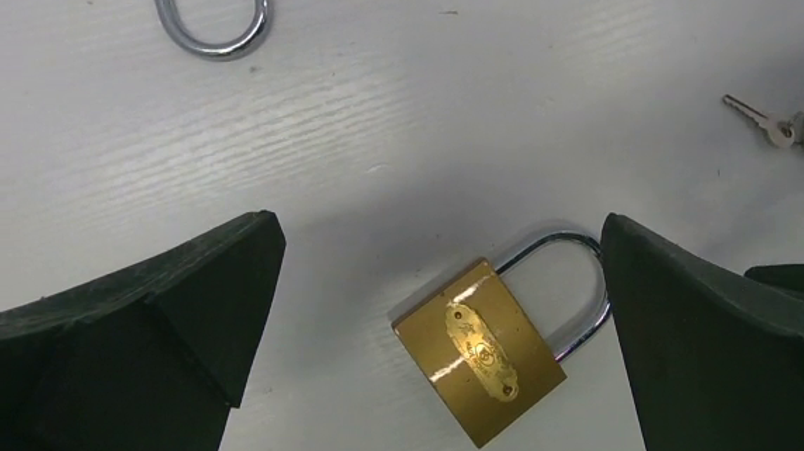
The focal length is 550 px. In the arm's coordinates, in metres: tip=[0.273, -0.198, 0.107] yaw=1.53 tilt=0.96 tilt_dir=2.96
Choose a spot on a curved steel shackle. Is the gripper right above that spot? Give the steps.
Curved steel shackle: pixel (248, 42)
Going straight down, the gripper lands at: (404, 209)
Offset right in the picture ≈ -0.068 m
Offset up in the picture ≈ 0.070 m
Picture right, in the arm's axes = (cos(yaw), sin(yaw)) = (cos(1.53), sin(1.53)) = (0.041, 0.999)
Picture up, in the arm's axes = (-sin(yaw), cos(yaw)) = (-0.999, 0.041)
Move = offset right · picture right + offset up · picture up = -0.068 · (0.041, 0.999) + 0.070 · (-0.999, 0.041) = (-0.073, -0.065) m
New position = tip + move = (0.273, -0.198) + (-0.073, -0.065) = (0.200, -0.263) m
Distance to move = √((-0.073)² + (-0.065)²) = 0.098 m
Lined up (within 0.02 m)? 0.098 ≥ 0.02, so no
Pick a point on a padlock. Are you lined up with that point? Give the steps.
Padlock: pixel (488, 363)
Going straight down, the gripper lands at: (404, 209)
Offset right in the picture ≈ 0.035 m
Offset up in the picture ≈ -0.065 m
Picture right, in the arm's axes = (cos(yaw), sin(yaw)) = (cos(1.53), sin(1.53)) = (0.041, 0.999)
Picture up, in the arm's axes = (-sin(yaw), cos(yaw)) = (-0.999, 0.041)
Move = offset right · picture right + offset up · picture up = 0.035 · (0.041, 0.999) + (-0.065) · (-0.999, 0.041) = (0.066, 0.032) m
New position = tip + move = (0.273, -0.198) + (0.066, 0.032) = (0.339, -0.166) m
Distance to move = √(0.066² + 0.032²) = 0.073 m
Lined up (within 0.02 m)? 0.073 ≥ 0.02, so no
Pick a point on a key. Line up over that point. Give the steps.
Key: pixel (779, 131)
Going straight down, the gripper lands at: (404, 209)
Offset right in the picture ≈ 0.193 m
Offset up in the picture ≈ 0.040 m
Picture right, in the arm's axes = (cos(yaw), sin(yaw)) = (cos(1.53), sin(1.53)) = (0.041, 0.999)
Picture up, in the arm's axes = (-sin(yaw), cos(yaw)) = (-0.999, 0.041)
Move = offset right · picture right + offset up · picture up = 0.193 · (0.041, 0.999) + 0.040 · (-0.999, 0.041) = (-0.032, 0.194) m
New position = tip + move = (0.273, -0.198) + (-0.032, 0.194) = (0.241, -0.004) m
Distance to move = √((-0.032)² + 0.194²) = 0.197 m
Lined up before the move (within 0.02 m)? 0.197 ≥ 0.02, so no
